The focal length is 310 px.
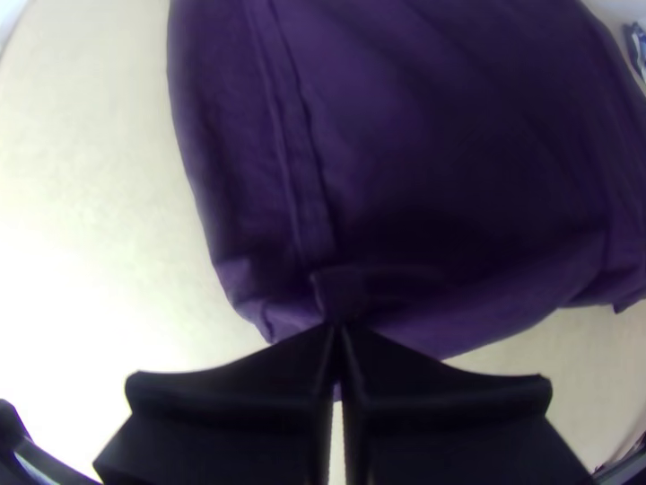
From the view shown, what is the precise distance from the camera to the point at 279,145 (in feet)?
0.543

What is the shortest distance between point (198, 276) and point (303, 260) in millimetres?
57

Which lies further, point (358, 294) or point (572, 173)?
point (572, 173)

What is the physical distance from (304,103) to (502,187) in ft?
0.439

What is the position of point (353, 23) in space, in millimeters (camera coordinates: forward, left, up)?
(172, -19, 149)

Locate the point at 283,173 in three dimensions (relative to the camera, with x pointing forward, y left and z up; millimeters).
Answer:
(165, 21, 37)

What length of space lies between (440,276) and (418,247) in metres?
0.020

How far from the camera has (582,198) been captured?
18.1 centimetres

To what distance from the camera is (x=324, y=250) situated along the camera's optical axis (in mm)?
159

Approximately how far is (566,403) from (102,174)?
0.387 meters

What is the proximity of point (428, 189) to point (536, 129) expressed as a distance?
0.118 meters

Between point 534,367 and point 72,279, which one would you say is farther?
point 534,367

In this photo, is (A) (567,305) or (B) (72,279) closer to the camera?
(B) (72,279)

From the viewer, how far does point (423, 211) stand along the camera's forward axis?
0.166 metres

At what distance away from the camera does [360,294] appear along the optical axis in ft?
0.500

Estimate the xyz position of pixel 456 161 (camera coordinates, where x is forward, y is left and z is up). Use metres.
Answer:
(0.170, -0.080, 0.049)

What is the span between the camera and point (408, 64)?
0.574ft

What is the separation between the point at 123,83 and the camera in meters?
0.160

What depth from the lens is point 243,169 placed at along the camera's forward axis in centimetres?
16.4

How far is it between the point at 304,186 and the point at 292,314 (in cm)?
6.7

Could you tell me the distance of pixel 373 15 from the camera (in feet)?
0.571
